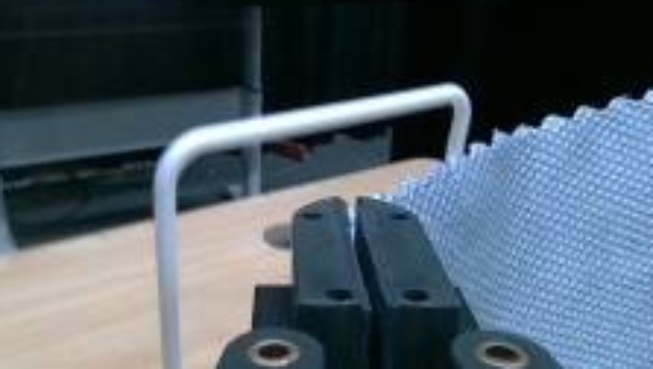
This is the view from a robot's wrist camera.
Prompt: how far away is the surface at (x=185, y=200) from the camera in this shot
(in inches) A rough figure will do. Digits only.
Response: 78

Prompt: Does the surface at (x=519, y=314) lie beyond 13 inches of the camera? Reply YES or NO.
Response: NO

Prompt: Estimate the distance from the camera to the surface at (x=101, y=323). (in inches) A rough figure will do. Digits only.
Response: 17

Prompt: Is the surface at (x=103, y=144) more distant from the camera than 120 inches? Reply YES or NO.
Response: NO

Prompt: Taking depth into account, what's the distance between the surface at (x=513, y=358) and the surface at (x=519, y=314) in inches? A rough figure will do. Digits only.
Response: 5

